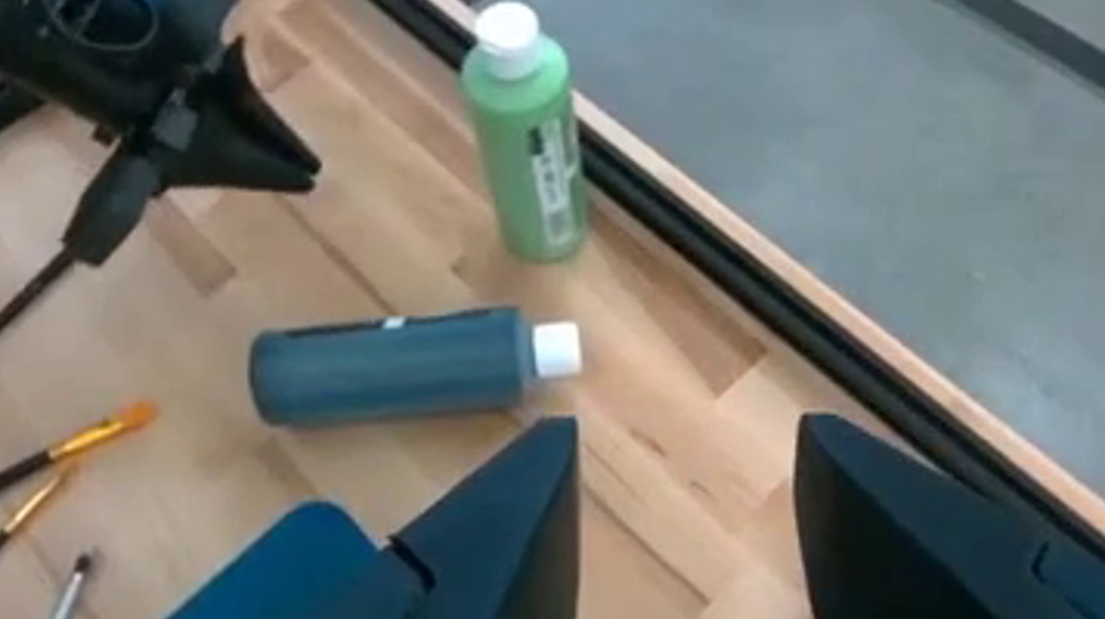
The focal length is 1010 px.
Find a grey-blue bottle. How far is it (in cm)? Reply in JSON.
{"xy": [450, 363], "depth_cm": 49.3}
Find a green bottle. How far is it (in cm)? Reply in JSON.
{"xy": [518, 69], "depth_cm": 46.3}
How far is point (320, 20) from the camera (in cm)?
67.5
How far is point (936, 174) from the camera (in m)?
1.628
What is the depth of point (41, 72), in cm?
45.1
